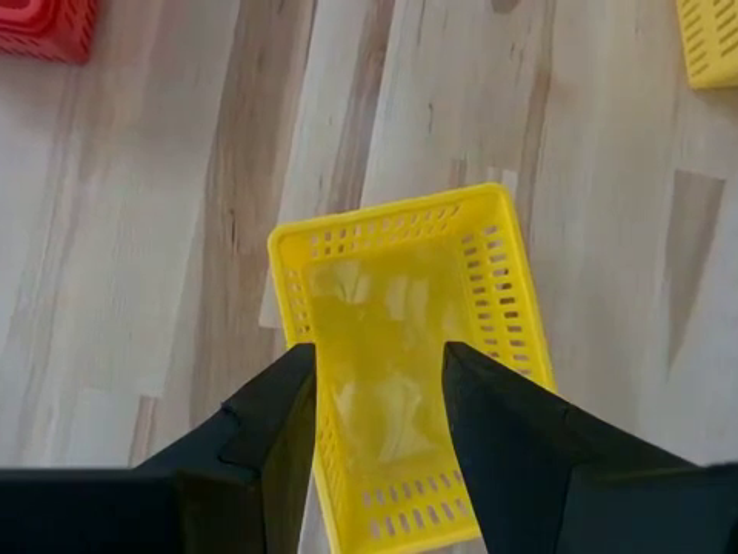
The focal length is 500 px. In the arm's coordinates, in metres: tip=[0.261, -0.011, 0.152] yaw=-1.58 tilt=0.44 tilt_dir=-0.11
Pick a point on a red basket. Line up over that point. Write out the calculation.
Red basket: at (40, 30)
Where the gripper would land: (344, 343)
Offset right in the picture ≈ -0.138 m
Offset up in the picture ≈ 0.139 m
Picture right, in the arm's axes = (cos(yaw), sin(yaw)) = (cos(-1.58), sin(-1.58)) = (-0.009, -1.000)
Picture up, in the arm's axes = (-sin(yaw), cos(yaw)) = (1.000, -0.009)
Move = offset right × picture right + offset up × picture up = -0.138 × (-0.009, -1.000) + 0.139 × (1.000, -0.009) = (0.140, 0.137) m
Target = tip + move = (0.261, -0.011) + (0.140, 0.137) = (0.401, 0.126) m
Distance to move = √(0.140² + 0.137²) = 0.196 m
Lined up before the move (within 0.02 m)? 0.196 ≥ 0.02, so no
